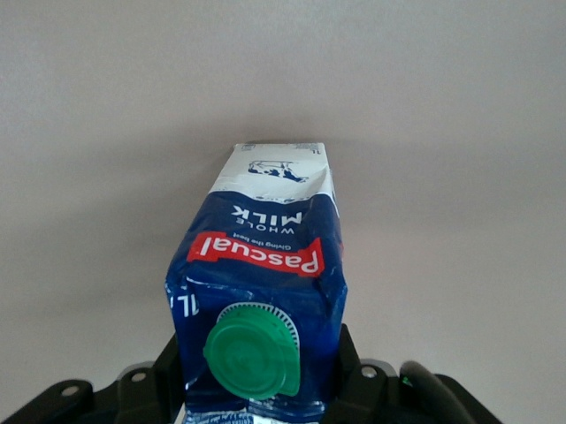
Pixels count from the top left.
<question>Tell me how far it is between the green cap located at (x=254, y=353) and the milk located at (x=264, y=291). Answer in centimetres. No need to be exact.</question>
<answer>approximately 2 cm</answer>
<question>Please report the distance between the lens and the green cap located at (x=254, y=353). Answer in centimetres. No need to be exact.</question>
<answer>approximately 11 cm</answer>
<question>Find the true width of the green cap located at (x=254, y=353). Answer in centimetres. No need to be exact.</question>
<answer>approximately 3 cm</answer>
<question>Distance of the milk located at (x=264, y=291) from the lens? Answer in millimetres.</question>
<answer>approximately 110 mm</answer>
